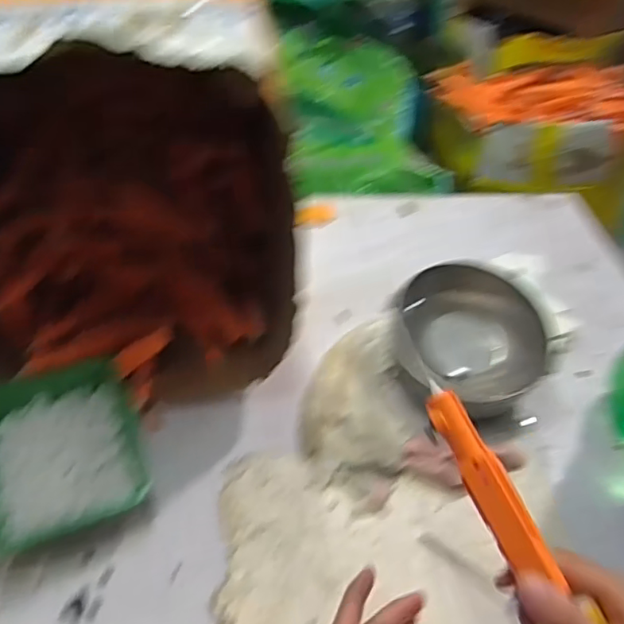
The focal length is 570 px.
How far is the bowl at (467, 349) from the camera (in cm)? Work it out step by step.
Opposite edges: (391, 335), (562, 335)
Real size: about 15.8 cm
Apparent size = 562 - 391 = 171 px
Depth = focal length * real size / apparent size = 570 * 15.8 / 171 = 52.7 cm
